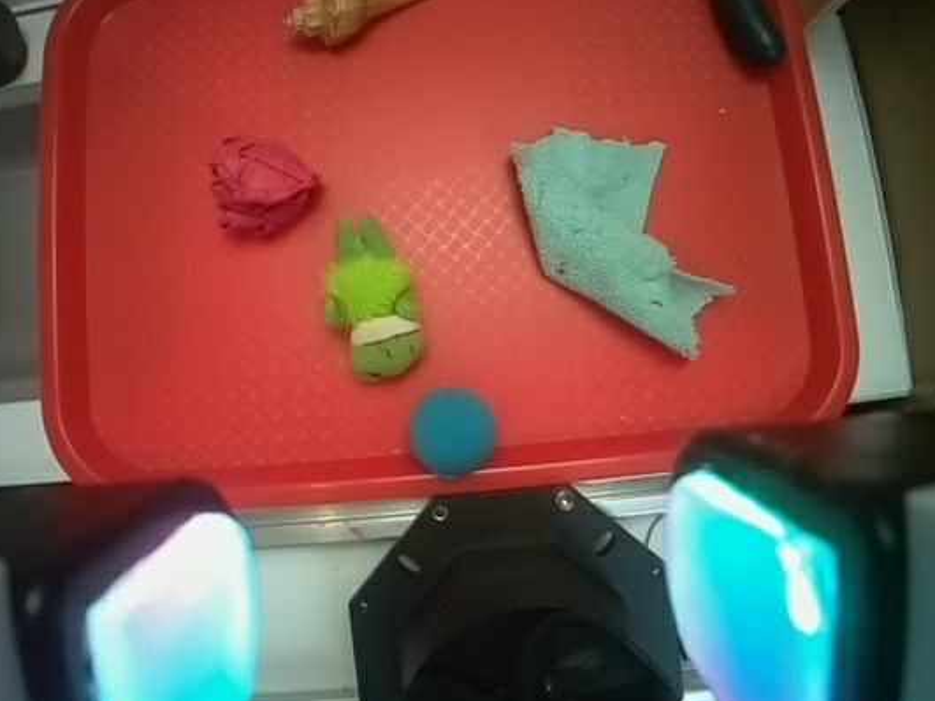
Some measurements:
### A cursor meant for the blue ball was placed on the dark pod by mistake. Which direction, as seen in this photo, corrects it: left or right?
Left.

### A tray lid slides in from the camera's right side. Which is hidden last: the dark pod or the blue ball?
The blue ball.

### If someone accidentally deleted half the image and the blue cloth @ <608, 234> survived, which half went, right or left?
Left.

